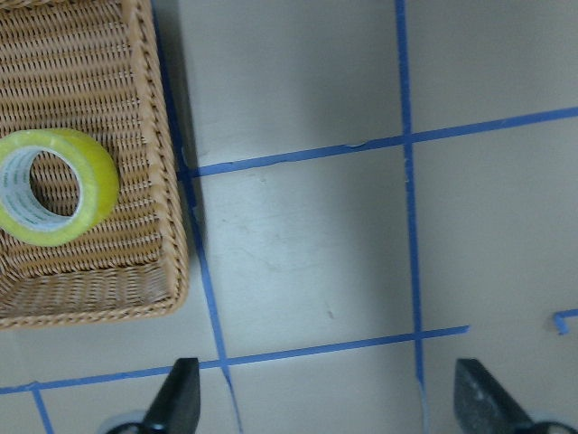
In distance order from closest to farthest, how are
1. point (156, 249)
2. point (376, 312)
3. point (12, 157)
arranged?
1. point (12, 157)
2. point (156, 249)
3. point (376, 312)

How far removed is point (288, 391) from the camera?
1.735 ft

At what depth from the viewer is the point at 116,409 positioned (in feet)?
1.746

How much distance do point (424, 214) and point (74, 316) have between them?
38.5 cm

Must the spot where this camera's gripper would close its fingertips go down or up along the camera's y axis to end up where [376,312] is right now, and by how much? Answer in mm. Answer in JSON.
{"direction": "down", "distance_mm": 54}

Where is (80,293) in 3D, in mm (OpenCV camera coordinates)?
(-226, 80, 449)

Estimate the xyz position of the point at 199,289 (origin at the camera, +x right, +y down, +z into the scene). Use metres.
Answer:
(-0.108, 0.083, 0.489)

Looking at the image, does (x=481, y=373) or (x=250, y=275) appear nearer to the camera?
(x=481, y=373)

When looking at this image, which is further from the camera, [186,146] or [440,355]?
[440,355]

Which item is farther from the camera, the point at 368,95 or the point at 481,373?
the point at 368,95

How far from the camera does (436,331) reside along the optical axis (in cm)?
50.9

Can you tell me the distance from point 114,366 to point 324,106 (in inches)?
15.72

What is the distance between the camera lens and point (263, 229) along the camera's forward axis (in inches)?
18.53

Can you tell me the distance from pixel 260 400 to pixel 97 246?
275 mm

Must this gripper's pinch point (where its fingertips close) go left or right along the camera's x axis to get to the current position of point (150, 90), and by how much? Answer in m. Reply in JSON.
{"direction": "left", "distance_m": 0.136}

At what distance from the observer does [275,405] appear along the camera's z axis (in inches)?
21.02

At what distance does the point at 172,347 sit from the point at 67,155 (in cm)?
25.7

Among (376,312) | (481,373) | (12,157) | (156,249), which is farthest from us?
(376,312)

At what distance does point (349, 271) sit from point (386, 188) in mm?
105

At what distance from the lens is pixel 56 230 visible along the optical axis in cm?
39.9

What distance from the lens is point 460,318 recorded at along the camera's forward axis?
504mm

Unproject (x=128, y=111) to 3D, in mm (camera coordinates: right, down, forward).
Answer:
(-163, -107, 419)

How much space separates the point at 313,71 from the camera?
1.399 feet

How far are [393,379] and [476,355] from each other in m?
0.106

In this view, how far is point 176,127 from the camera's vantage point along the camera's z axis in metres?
0.438

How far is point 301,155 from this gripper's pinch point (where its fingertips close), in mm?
315

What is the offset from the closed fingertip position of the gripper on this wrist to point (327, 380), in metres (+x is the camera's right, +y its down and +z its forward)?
(0.033, 0.145, 0.364)
